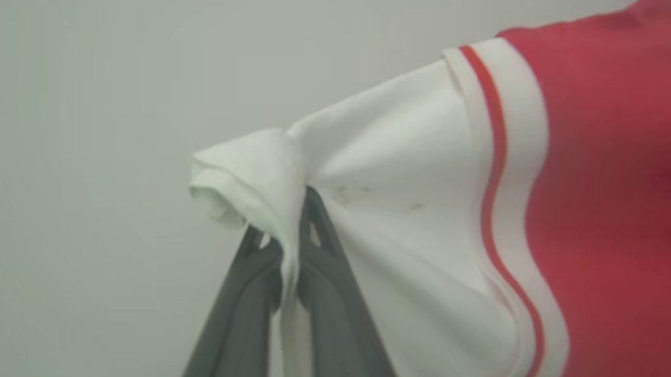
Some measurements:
At what distance from the camera does the plain pale wall at [43, 100] appear, in centimeters? -> 32.9 cm.
